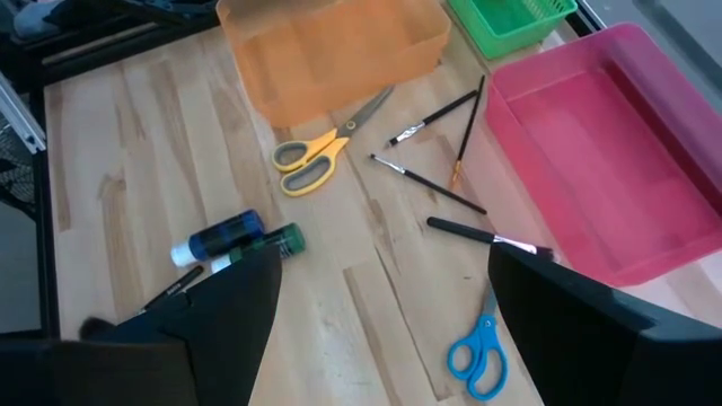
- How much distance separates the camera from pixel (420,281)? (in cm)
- 39.8 centimetres
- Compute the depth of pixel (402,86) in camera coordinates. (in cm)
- 48.5 centimetres
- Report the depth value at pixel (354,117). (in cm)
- 47.1 centimetres
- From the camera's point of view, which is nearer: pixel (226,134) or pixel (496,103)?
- Pixel (496,103)
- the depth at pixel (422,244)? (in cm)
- 41.1 centimetres
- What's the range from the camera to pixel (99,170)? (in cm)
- 47.6 centimetres
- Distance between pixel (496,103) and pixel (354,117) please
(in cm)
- 17.0 centimetres
